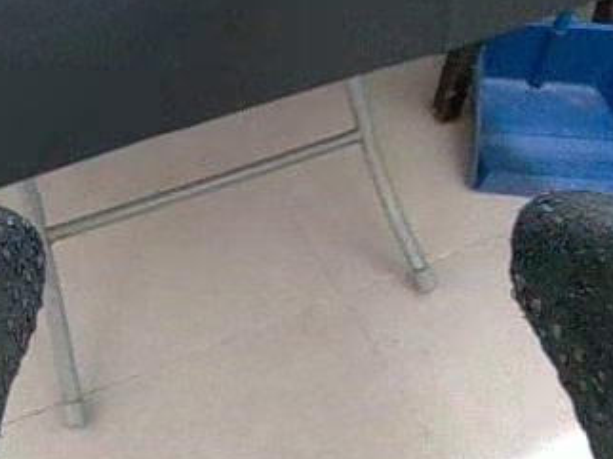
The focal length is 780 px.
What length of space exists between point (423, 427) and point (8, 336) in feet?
2.797

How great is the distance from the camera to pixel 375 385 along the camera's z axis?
0.920 meters

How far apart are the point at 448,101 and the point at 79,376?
63.0 cm

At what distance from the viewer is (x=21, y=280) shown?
0.092m

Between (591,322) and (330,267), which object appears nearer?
(591,322)

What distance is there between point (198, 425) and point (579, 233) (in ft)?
2.695

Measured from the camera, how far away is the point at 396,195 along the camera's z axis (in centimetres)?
102.8

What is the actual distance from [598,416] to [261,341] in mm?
861

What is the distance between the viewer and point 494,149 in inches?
41.93

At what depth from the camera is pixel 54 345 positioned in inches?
34.62

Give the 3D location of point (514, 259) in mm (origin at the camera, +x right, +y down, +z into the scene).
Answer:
(27, 4, 106)

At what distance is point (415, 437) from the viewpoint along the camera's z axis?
890 mm

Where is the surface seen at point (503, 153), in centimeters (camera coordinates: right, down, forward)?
(26.4, -10.5, 106.4)

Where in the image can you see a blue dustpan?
[564,115]

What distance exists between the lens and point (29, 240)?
0.309 ft

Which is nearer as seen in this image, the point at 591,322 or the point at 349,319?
the point at 591,322

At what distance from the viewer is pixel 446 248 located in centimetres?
104.9
